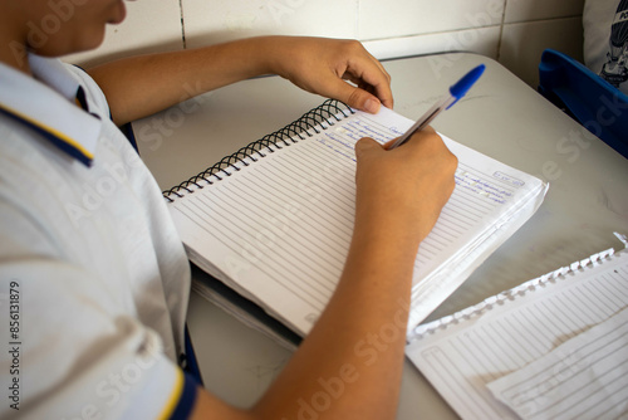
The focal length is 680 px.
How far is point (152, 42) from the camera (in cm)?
83.6
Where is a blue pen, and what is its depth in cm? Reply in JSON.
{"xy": [442, 103], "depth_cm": 54.4}
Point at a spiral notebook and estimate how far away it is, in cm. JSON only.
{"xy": [310, 214], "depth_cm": 57.9}
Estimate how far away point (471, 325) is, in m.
0.508
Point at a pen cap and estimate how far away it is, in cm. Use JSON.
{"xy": [466, 83], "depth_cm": 52.5}
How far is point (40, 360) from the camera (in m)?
0.365
